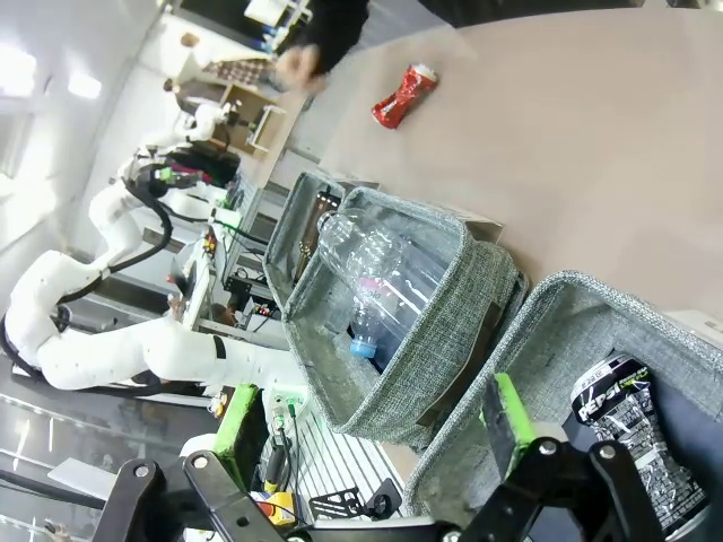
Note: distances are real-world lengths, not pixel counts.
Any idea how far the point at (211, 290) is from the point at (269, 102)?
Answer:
1.19 metres
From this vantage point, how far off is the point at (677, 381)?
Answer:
0.21 metres
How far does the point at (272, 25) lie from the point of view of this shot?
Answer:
4.08 metres
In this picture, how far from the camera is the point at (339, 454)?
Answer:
0.77 metres
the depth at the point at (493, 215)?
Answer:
0.44 metres
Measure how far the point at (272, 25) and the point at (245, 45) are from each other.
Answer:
0.46 metres
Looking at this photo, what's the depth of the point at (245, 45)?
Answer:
4.31 metres
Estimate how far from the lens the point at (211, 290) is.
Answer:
2.37 metres
